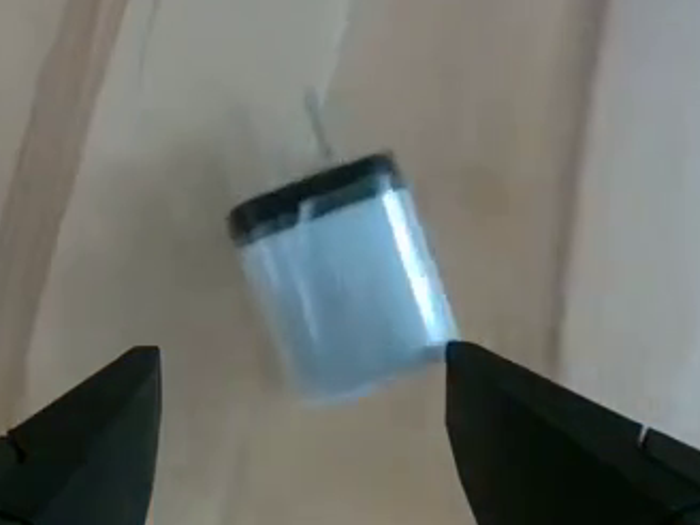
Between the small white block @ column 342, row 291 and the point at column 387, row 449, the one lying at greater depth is the point at column 387, row 449.
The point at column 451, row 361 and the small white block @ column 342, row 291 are 2.0 cm apart.
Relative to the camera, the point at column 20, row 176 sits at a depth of 13.4 cm.
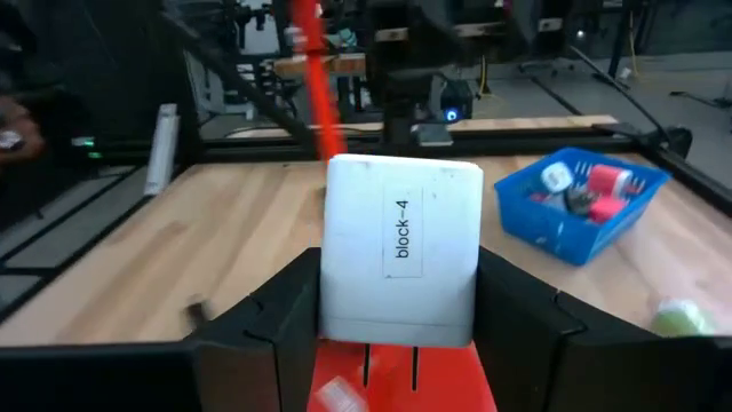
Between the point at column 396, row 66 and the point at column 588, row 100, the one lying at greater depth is the point at column 588, row 100.
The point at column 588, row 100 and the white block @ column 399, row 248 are 399.5 cm apart.
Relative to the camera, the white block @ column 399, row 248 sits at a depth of 8.5 cm.
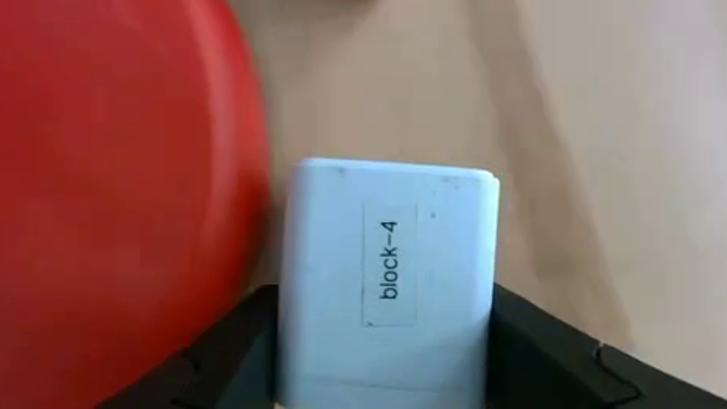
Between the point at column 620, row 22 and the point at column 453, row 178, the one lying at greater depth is the point at column 620, row 22.
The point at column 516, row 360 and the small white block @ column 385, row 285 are 2.4 cm apart.
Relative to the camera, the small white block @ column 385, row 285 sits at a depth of 8.6 cm.
